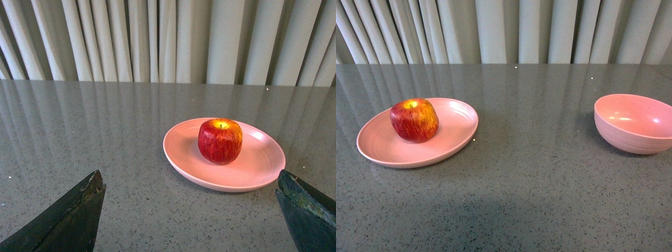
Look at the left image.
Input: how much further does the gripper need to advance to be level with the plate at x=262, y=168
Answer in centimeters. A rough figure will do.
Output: 18 centimeters
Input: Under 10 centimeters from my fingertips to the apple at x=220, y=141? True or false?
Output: False
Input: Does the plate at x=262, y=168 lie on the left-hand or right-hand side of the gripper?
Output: Right
